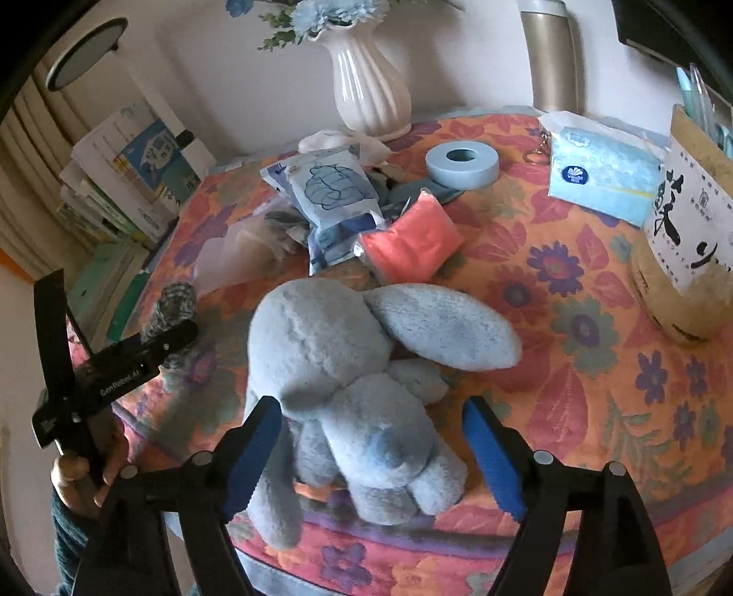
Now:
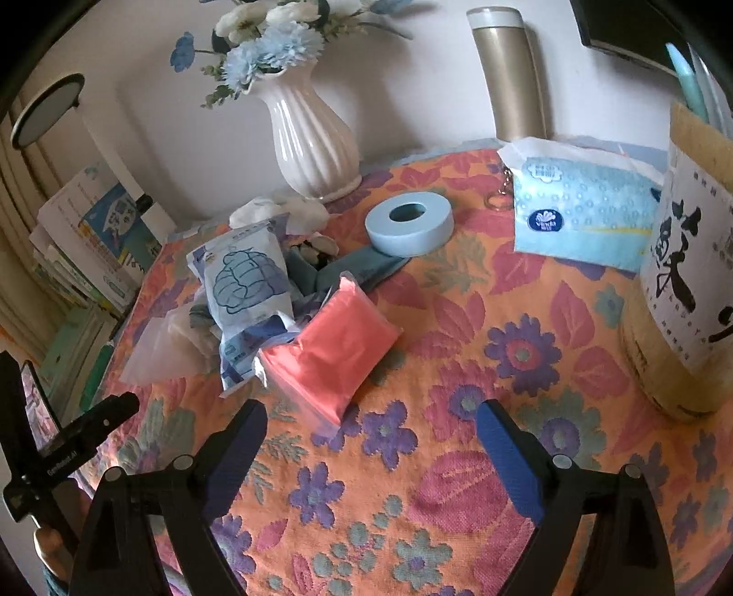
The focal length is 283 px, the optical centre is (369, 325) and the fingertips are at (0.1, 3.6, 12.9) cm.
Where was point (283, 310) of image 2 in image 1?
[374, 210]
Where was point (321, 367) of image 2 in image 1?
[409, 252]
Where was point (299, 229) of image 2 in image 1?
[364, 160]
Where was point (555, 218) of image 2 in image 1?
[582, 174]
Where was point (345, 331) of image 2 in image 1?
[428, 229]
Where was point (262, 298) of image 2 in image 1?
[355, 200]
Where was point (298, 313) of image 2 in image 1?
[384, 215]
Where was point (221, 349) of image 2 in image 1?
[314, 238]
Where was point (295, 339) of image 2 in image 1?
[389, 229]
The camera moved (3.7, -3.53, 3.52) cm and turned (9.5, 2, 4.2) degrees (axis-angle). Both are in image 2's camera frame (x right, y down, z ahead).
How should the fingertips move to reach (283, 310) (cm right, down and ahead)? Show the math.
Same point in image 1: (374, 210)
Lens distortion: small
With the camera's turn undone = (374, 210) rotated by (-9.5, -2, -4.2) degrees = (358, 262)
Parallax in x = 358 - 283 = 75 px
Pixels from centre = 358 - 369 = -11 px
Depth = (focal length * move right - pixels from centre * move ahead) / parallax = (283 * 3.7 - (-11) * 3.52) / 75 = (1047.1 - (-38.72)) / 75 = 1085.82 / 75 = 14.5 cm
Right of the camera ~ -4.6 cm
Down from the camera ~ -0.8 cm
From the fingertips = (right, down, depth) - fingertips = (-4.6, -0.8, 14.5) - (0.1, 3.6, 12.9) = (-4.7, -4.4, 1.6) cm
Between the fingers? no
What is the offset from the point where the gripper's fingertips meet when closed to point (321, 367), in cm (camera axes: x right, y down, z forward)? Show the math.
Same point in image 1: (409, 252)
Lens distortion: small
With the camera's turn undone = (409, 252) rotated by (-9.5, -2, -4.2) degrees = (394, 298)
Parallax in x = 394 - 321 = 73 px
Pixels from centre = 394 - 369 = 25 px
Depth = (focal length * move right - pixels from centre * move ahead) / parallax = (283 * 3.7 - 25 * 3.52) / 73 = (1047.1 - 88) / 73 = 959.1 / 73 = 13.1 cm
Right of the camera = (x - centre x) * depth / focal length = (321 - 369) * 13.1 / 283 = -2.2 cm
Down from the camera = (y - centre y) * depth / focal length = (367 - 325) * 13.1 / 283 = 1.9 cm
From the fingertips = (right, down, depth) - fingertips = (-2.2, 1.9, 13.1) - (0.1, 3.6, 12.9) = (-2.3, -1.7, 0.2) cm
Between the fingers? maybe
